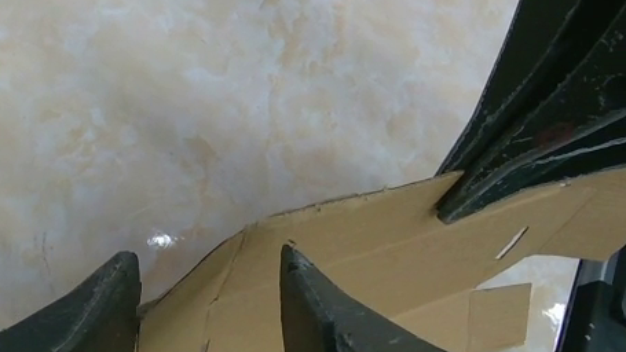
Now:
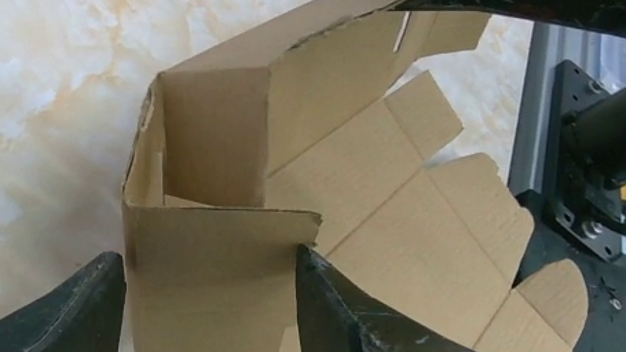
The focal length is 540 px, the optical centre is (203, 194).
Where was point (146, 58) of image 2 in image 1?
[229, 205]
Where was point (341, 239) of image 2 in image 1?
out of view
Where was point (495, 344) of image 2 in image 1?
out of view
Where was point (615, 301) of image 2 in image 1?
out of view
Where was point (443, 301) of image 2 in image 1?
out of view
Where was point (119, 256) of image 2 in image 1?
on the gripper
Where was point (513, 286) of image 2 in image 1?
out of view
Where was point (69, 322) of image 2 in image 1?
on the gripper
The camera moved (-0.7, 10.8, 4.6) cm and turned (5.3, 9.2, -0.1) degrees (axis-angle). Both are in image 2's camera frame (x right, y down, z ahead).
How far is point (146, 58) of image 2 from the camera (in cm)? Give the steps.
In image 1: (229, 205)
Lens distortion: small
With the camera's turn undone = (229, 205) rotated by (-5.3, -9.2, 0.1) degrees = (142, 255)
Shift in y = 255 - 58 = 197 px
Pixels from centre = 255 - 194 = 61 px
Depth = (focal length × move down - pixels from centre × move ahead) / shift = (540 × 10.8 - 61 × 4.6) / 197 = (5832 - 280.6) / 197 = 5551.4 / 197 = 28.2 cm
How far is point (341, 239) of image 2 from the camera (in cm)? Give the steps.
In image 1: out of view, so can't triangulate
Depth ≈ 28.6 cm
